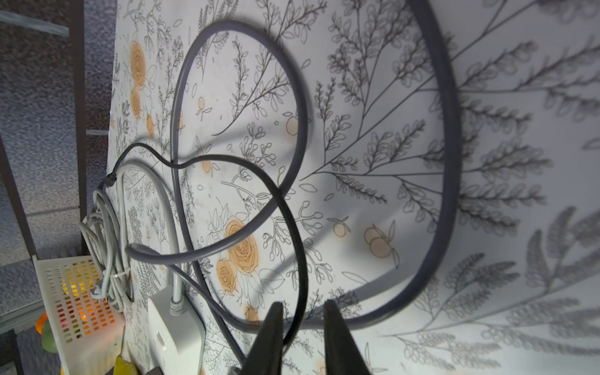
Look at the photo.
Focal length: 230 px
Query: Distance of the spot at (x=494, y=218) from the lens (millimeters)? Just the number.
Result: 75
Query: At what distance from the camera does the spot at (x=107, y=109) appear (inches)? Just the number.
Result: 14.0
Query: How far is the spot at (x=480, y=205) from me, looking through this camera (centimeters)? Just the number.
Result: 7.6
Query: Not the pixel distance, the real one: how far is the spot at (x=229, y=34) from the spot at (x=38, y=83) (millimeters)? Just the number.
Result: 329
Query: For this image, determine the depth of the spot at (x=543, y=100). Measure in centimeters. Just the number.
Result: 6.3
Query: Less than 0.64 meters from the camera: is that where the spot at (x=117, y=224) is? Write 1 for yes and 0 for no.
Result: 1
